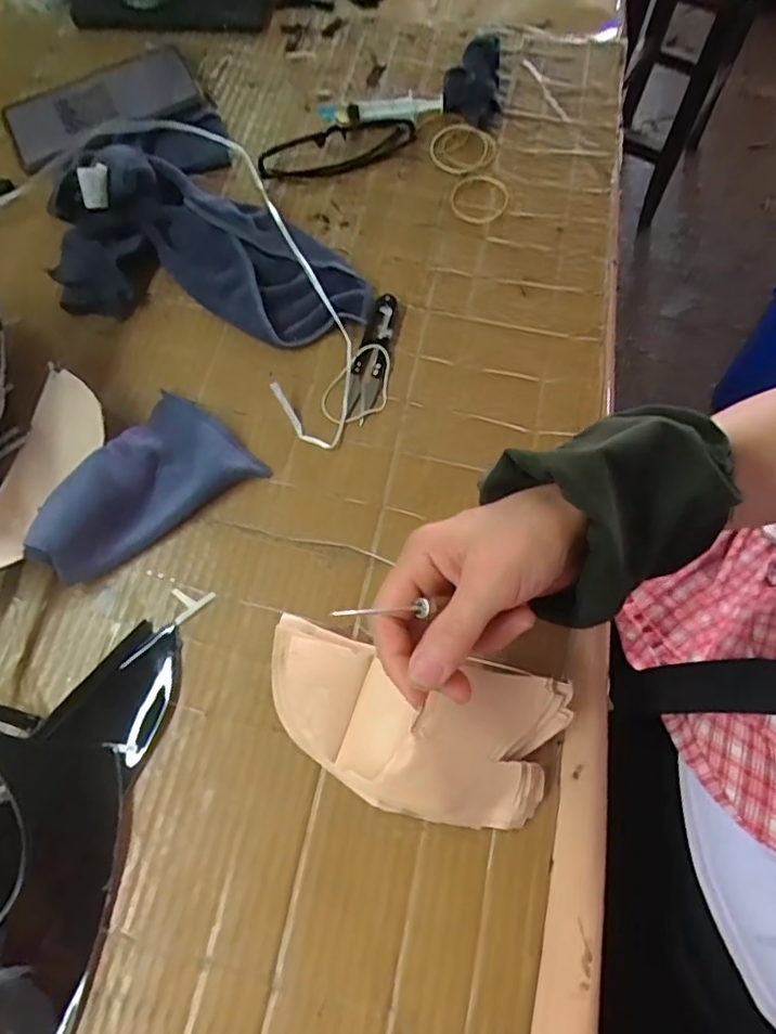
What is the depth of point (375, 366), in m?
0.445
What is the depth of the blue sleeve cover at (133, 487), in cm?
40.2
